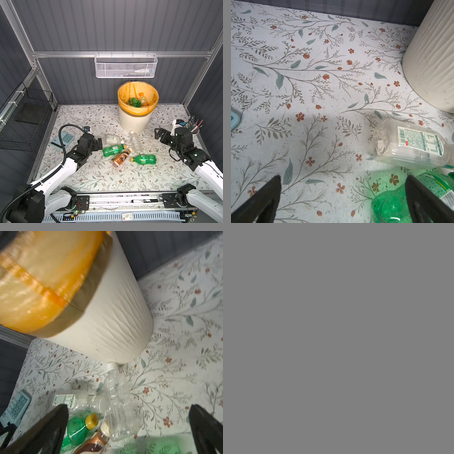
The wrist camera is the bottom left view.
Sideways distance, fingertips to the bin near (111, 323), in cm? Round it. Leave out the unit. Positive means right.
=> -3
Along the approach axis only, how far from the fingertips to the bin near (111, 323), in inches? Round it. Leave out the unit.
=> 6
